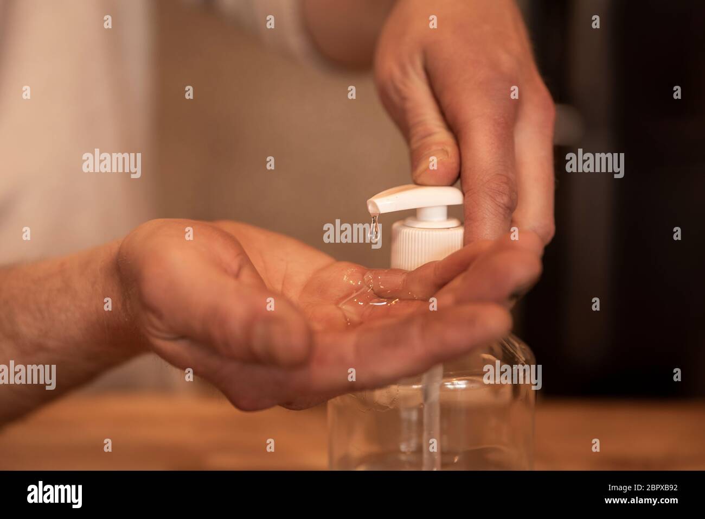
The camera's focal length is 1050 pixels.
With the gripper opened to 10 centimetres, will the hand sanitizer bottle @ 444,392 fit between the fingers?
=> Yep
